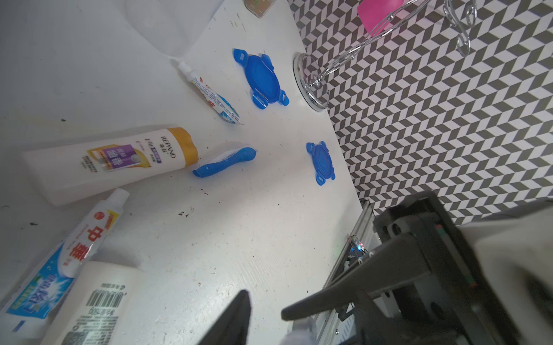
Between the point at (138, 205) and the point at (111, 331), the one more in the foreground is the point at (111, 331).
Measured from the camera, the point at (66, 152) is 16 centimetres away.
Looking through the camera, the point at (523, 14) is about 41 centimetres away.
Of the two, the point at (311, 262) and the point at (437, 80), the farther is the point at (437, 80).
The distance from the camera to the point at (516, 76) is 45 centimetres.
